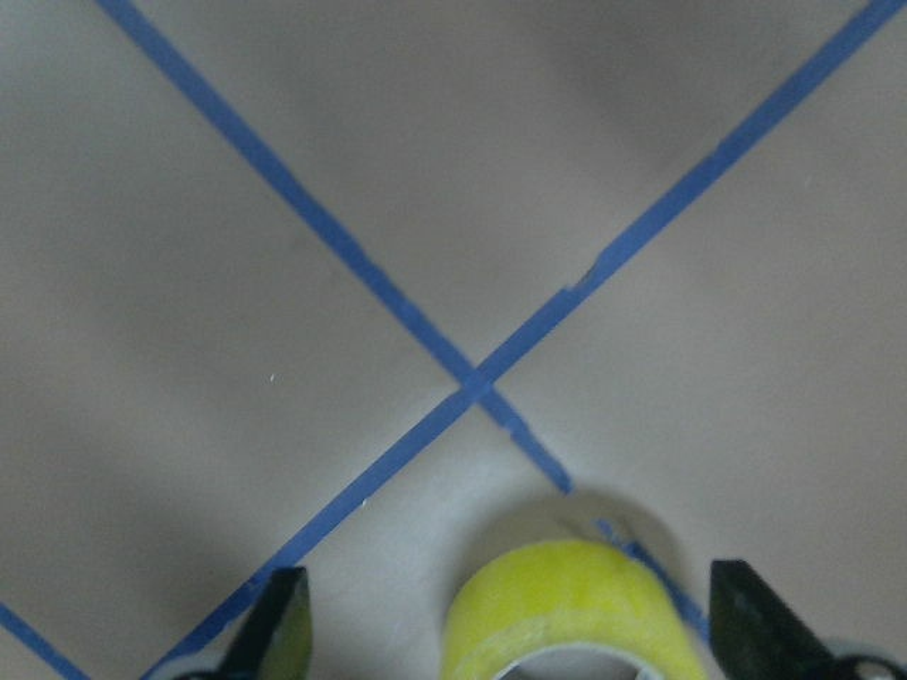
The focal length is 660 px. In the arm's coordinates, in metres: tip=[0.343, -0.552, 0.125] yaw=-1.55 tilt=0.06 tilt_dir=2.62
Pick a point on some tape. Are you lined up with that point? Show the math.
Tape: pixel (556, 605)
Spot straight below the gripper: (495, 433)
Offset right in the picture ≈ 0.023 m
Offset up in the picture ≈ -0.060 m
Picture right, in the arm's axes = (cos(yaw), sin(yaw)) = (cos(-1.55), sin(-1.55)) = (0.021, -1.000)
Picture up, in the arm's axes = (-sin(yaw), cos(yaw)) = (1.000, 0.021)
Move = offset right · picture right + offset up · picture up = 0.023 · (0.021, -1.000) + (-0.060) · (1.000, 0.021) = (-0.060, -0.024) m
Target = tip + move = (0.343, -0.552) + (-0.060, -0.024) = (0.283, -0.576) m
Distance to move = √((-0.060)² + (-0.024)²) = 0.065 m
Lined up (within 0.02 m)? 0.065 ≥ 0.02, so no
